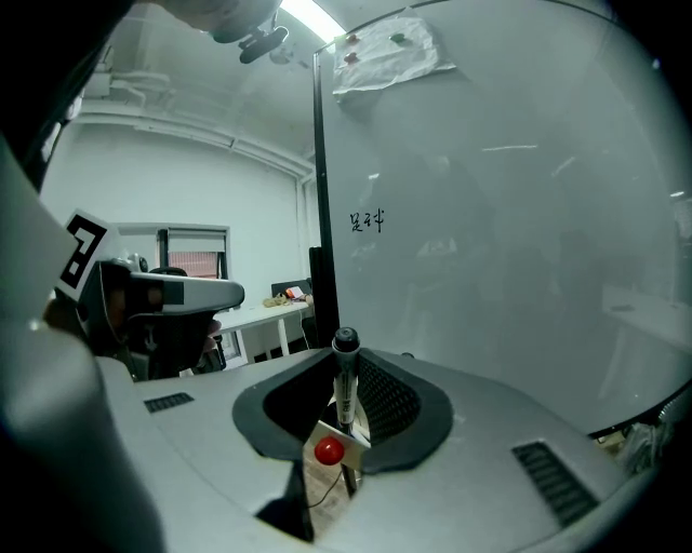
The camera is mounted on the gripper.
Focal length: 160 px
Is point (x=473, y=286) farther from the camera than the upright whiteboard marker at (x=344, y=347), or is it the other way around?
Point (x=473, y=286)
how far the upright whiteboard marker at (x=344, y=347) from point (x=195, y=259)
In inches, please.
Approximately 96.8 in
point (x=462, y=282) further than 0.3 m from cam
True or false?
False
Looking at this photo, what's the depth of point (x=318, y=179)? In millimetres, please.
Approximately 240 mm
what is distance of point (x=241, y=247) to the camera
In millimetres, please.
Approximately 1900 mm
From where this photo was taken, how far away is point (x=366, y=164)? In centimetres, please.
Approximately 19.5 cm
